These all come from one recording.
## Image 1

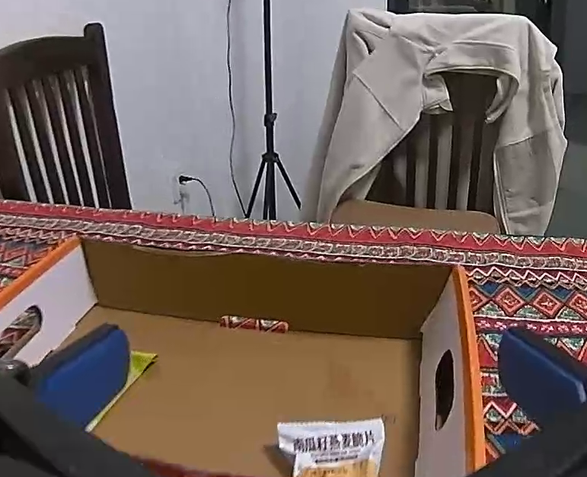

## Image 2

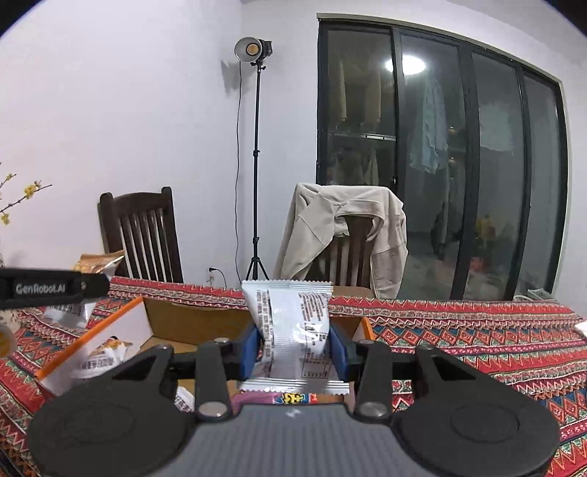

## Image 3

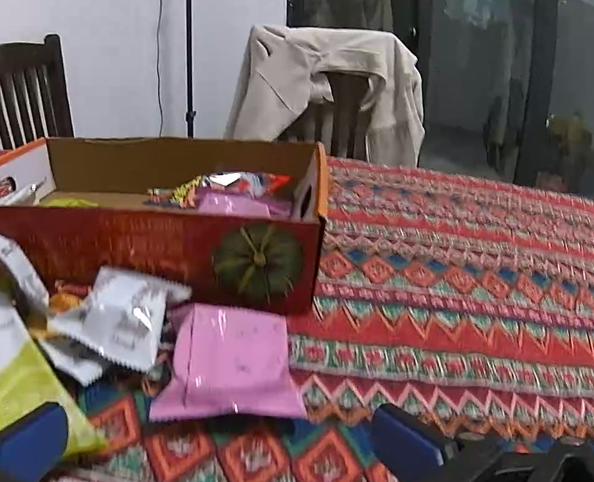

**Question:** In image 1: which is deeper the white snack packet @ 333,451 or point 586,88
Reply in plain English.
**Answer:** My answer is point 586,88.

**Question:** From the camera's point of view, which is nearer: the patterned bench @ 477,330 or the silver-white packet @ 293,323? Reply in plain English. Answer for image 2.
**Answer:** The silver-white packet is closer to the camera.

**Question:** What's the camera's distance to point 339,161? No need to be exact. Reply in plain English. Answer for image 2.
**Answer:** That's 1871 millimetres.

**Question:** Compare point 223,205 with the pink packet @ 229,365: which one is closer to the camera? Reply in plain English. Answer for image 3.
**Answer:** The pink packet @ 229,365 is the nearer one.

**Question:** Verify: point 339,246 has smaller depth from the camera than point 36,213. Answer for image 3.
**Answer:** No.

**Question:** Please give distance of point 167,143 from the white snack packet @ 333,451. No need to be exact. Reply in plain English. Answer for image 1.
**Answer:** 1329 millimetres

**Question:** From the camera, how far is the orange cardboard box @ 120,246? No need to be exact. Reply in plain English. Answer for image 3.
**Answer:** That's 294 millimetres.

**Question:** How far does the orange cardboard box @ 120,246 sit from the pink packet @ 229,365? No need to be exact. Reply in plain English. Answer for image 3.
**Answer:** Around 122 millimetres.

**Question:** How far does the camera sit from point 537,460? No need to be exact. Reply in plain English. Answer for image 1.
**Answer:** It's roughly 63 millimetres from the lens.

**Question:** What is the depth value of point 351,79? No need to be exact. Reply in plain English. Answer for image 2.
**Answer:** About 1635 millimetres.

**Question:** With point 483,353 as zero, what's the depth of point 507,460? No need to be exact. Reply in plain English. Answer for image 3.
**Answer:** My estimate is -208 millimetres.

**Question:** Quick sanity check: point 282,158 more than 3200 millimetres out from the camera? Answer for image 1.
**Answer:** No.

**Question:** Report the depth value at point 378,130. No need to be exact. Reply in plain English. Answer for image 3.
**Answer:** Depth: 1287 millimetres.

